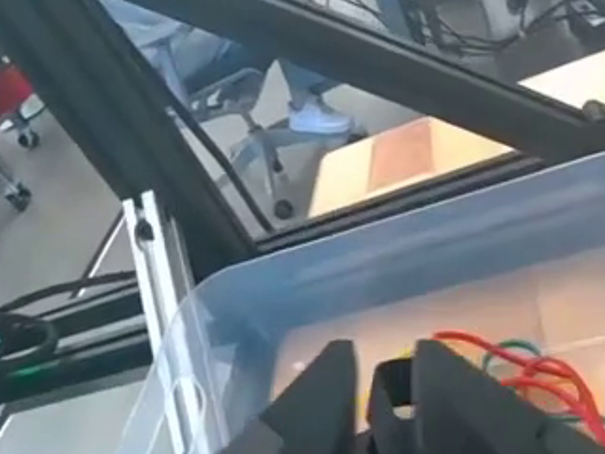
How far would my fingertips travel in a straight line to get to the bin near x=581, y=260? (in centimetres) 20.4 centimetres.
